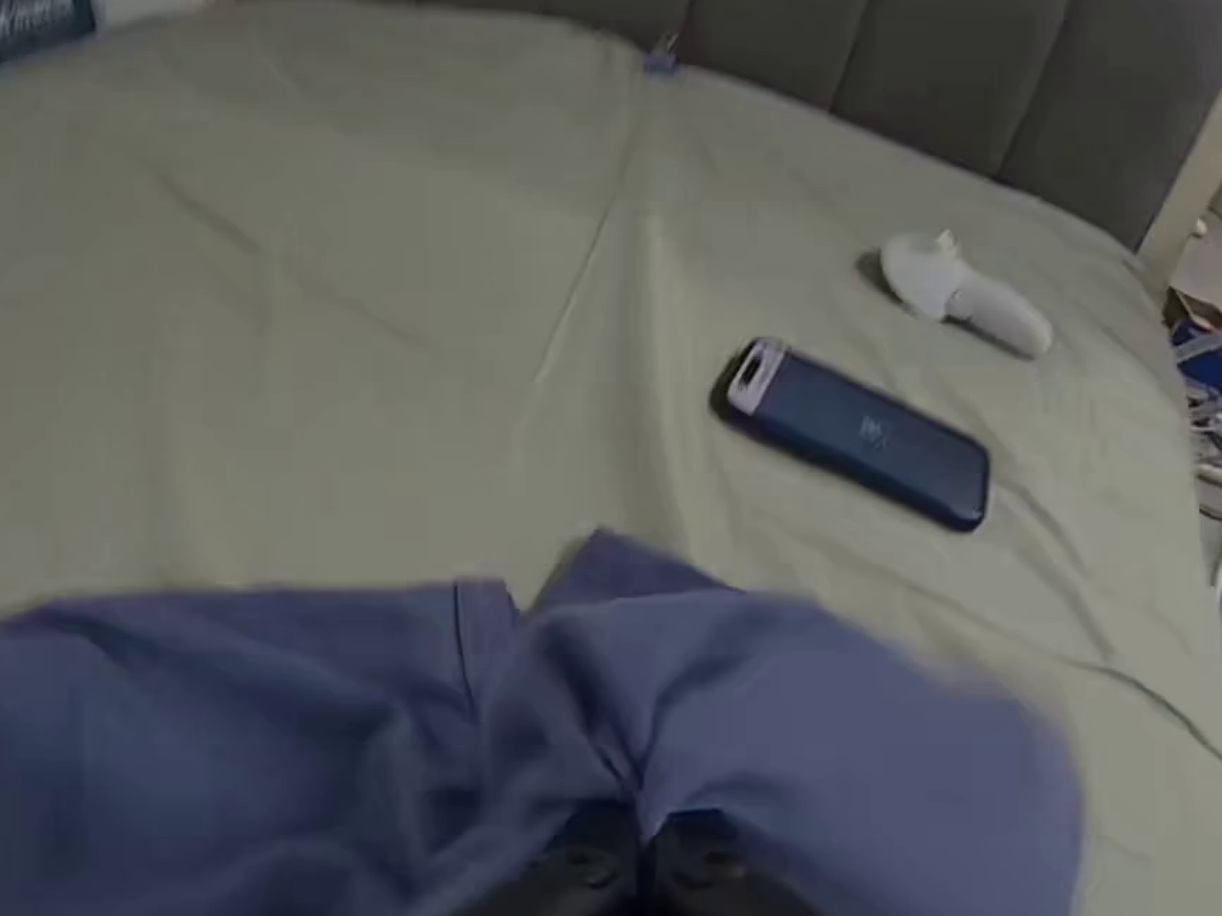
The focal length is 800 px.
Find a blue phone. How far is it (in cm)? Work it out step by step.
Location: (802, 408)
Edge pixels: (727, 369), (986, 499)
Apparent size = sqrt((986 - 727)^2 + (499 - 369)^2) = 290 px
Actual size: about 15.1 cm
Depth = focal length * actual size / apparent size = 800 * 15.1 / 290 = 41.7 cm
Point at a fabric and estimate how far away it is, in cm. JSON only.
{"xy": [132, 831], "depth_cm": 18.6}
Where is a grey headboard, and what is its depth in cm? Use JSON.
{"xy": [953, 9], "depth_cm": 59.5}
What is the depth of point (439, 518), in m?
0.30
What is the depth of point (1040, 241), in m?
0.63
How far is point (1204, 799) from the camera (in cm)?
28.6
